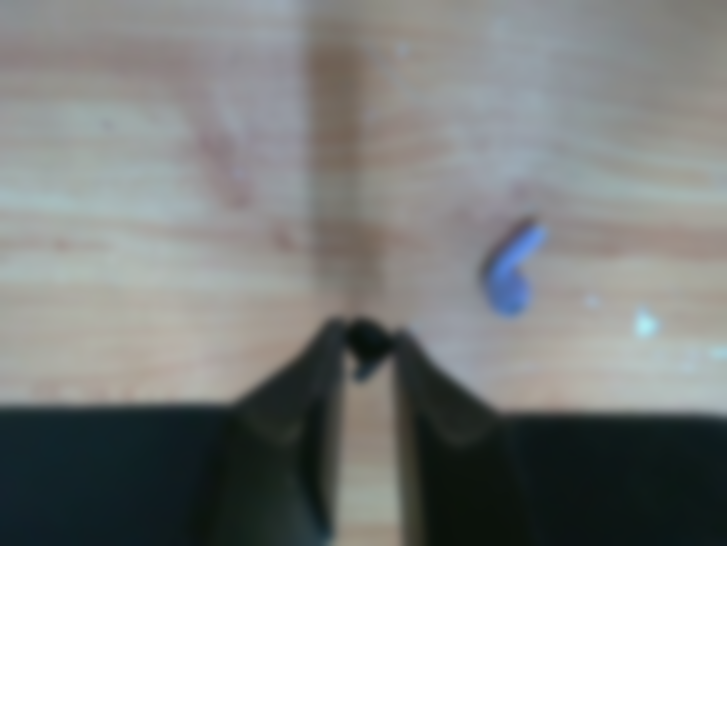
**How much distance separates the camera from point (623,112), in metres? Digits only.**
0.125

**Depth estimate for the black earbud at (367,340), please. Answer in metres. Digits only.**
0.145

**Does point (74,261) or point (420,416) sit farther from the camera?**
point (74,261)

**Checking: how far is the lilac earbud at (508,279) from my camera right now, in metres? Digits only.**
0.151

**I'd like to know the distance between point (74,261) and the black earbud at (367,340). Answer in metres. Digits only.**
0.107

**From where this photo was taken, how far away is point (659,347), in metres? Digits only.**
0.183

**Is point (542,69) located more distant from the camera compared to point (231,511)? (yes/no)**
Yes

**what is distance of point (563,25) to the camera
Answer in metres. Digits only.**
0.112

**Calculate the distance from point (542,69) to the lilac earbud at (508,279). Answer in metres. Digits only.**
0.065

